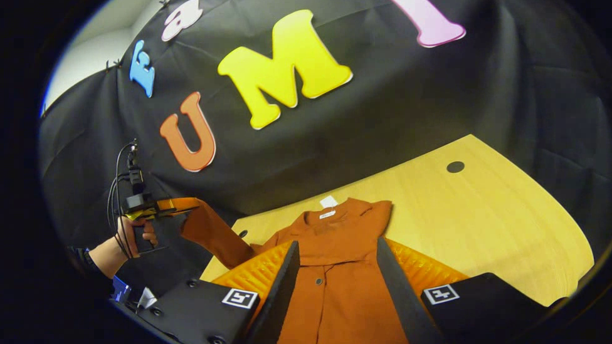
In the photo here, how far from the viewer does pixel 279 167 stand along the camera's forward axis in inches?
28.06

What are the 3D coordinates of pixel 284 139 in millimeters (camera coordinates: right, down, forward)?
(-71, -117, 638)

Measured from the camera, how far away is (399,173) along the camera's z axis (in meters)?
0.613

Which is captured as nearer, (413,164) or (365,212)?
(365,212)

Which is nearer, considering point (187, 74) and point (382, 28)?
point (382, 28)

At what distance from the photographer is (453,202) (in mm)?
387

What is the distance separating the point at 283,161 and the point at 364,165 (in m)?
0.277

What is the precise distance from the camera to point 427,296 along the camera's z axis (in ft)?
0.199

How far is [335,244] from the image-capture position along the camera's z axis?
1.576ft

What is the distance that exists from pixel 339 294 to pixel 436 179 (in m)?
0.430

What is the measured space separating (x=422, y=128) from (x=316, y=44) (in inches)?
17.30

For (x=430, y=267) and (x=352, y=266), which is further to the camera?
(x=352, y=266)

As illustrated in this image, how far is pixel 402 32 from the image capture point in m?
0.389

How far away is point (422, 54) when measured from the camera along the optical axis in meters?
0.404

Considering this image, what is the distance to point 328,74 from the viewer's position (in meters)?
0.506

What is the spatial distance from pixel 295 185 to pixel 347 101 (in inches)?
15.80

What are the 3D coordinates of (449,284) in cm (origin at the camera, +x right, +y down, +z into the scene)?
(6.4, 6.4, 6.3)

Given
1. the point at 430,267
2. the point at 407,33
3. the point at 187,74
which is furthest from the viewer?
the point at 187,74

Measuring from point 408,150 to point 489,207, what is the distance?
0.357m

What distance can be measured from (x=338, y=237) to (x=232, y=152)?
0.498 meters

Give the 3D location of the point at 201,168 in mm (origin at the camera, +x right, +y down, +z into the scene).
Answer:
(-446, -8, 777)

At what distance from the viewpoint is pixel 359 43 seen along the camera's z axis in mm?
441

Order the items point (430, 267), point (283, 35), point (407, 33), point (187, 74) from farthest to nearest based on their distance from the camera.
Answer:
point (187, 74) → point (283, 35) → point (407, 33) → point (430, 267)
